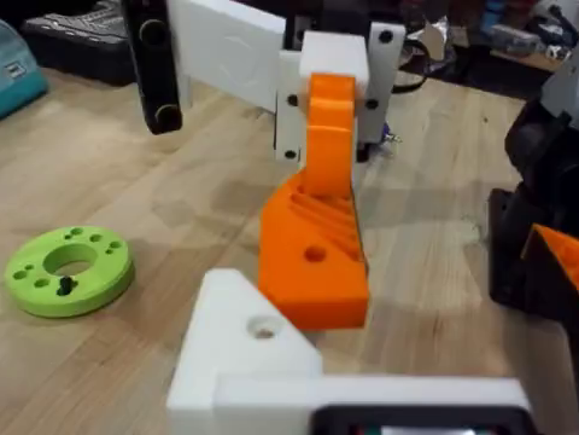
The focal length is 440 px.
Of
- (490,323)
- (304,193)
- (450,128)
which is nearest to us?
(304,193)

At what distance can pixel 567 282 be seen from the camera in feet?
0.452

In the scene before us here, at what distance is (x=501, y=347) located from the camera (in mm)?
357

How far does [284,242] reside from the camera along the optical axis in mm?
150

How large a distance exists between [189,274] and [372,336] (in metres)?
0.164

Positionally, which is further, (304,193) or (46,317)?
(46,317)

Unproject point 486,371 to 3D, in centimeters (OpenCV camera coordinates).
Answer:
(15.7, 12.2, 33.7)

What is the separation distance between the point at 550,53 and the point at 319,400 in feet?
6.083

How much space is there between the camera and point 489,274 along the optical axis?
16.53 inches

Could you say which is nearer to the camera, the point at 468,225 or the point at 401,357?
the point at 401,357

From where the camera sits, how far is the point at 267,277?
0.137 m

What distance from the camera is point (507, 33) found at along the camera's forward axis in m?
1.535

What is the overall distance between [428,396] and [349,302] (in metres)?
0.048

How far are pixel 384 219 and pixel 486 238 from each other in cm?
11.7

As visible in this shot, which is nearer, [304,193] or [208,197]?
[304,193]

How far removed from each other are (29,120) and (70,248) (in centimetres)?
28.4

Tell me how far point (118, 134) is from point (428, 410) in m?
0.561

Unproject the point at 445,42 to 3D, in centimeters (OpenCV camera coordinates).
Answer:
(55.9, -62.3, 153.9)

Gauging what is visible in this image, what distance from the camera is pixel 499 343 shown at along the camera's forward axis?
360mm

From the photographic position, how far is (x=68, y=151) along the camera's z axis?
1.728 ft

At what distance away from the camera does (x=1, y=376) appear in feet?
0.995

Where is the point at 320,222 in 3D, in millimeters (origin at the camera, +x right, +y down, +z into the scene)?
(11, 2, 158)

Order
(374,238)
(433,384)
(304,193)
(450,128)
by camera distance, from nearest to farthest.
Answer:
(433,384) < (304,193) < (374,238) < (450,128)
